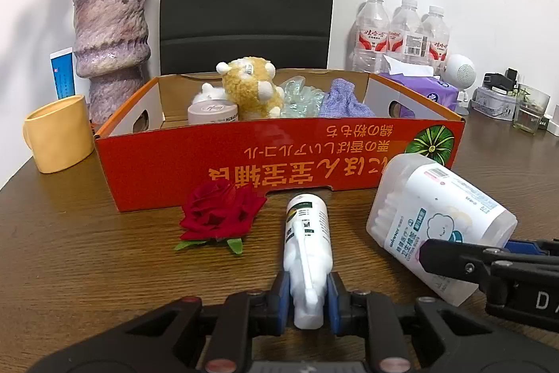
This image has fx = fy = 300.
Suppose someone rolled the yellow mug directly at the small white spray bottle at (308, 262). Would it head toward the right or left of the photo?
right
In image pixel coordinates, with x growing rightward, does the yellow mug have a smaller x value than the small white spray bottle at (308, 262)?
yes
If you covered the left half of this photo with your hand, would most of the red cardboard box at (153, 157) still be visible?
no
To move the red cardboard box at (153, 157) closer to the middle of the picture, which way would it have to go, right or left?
right
